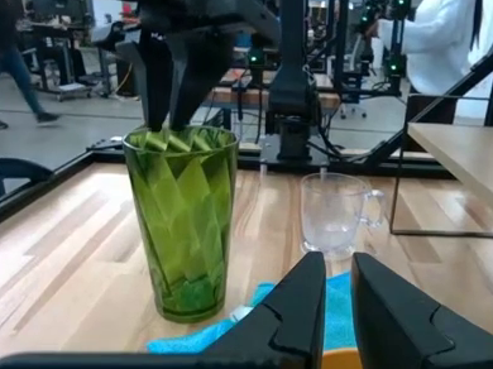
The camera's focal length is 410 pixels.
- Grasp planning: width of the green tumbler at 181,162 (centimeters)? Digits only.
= 7.2
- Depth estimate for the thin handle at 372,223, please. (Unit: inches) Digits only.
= 22.5
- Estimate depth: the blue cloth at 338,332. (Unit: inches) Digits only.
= 13.3
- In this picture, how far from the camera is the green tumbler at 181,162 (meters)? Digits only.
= 0.304
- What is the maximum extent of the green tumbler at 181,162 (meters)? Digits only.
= 0.166
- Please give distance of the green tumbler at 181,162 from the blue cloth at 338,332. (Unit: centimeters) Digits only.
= 18.6
